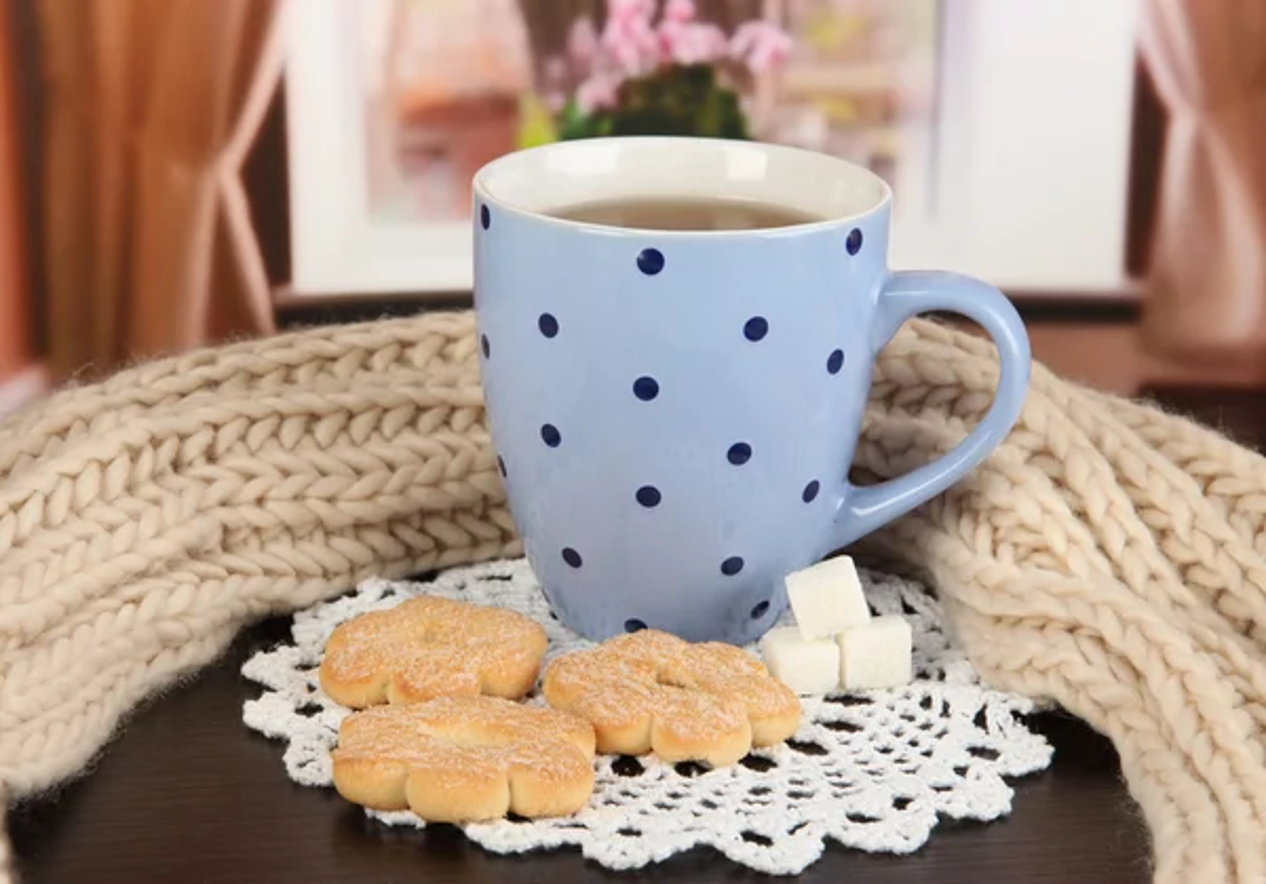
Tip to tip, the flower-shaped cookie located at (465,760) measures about 5.1 centimeters.
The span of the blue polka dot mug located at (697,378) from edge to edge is 10.6 centimeters.
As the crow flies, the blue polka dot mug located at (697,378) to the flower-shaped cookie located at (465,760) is 9.7 centimeters.
